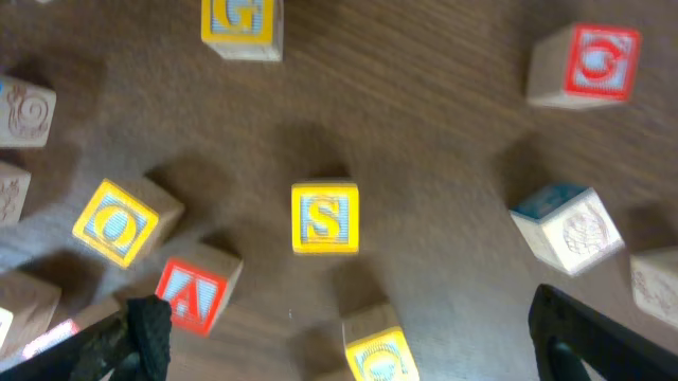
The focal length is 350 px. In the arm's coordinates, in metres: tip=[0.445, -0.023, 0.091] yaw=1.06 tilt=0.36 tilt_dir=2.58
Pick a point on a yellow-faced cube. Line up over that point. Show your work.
Yellow-faced cube: pixel (325, 201)
Spot straight below the gripper: (334, 250)
Offset right in the image ≈ -0.005 m
Offset up in the image ≈ 0.023 m
Image right, in the arm's axes = (cos(yaw), sin(yaw)) = (cos(1.06), sin(1.06)) = (0.489, 0.872)
Image up, in the arm's axes = (-sin(yaw), cos(yaw)) = (-0.872, 0.489)
Move = offset right × image right + offset up × image up = -0.005 × (0.489, 0.872) + 0.023 × (-0.872, 0.489) = (-0.023, 0.007) m
Goal = tip + move = (0.445, -0.023) + (-0.023, 0.007) = (0.422, -0.016) m
Length of the move = √((-0.023)² + 0.007²) = 0.024 m
Already lined up (within 0.02 m)? 0.024 ≥ 0.02, so no
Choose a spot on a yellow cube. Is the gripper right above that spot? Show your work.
Yellow cube: pixel (241, 21)
Spot straight below the gripper: (334, 250)
Offset right in the image ≈ -0.041 m
Offset up in the image ≈ 0.101 m
Image right, in the arm's axes = (cos(yaw), sin(yaw)) = (cos(1.06), sin(1.06)) = (0.489, 0.872)
Image up, in the arm's axes = (-sin(yaw), cos(yaw)) = (-0.872, 0.489)
Move = offset right × image right + offset up × image up = -0.041 × (0.489, 0.872) + 0.101 × (-0.872, 0.489) = (-0.108, 0.014) m
Goal = tip + move = (0.445, -0.023) + (-0.108, 0.014) = (0.337, -0.009) m
Length of the move = √((-0.108)² + 0.014²) = 0.109 m
Lined up (within 0.02 m)? 0.109 ≥ 0.02, so no
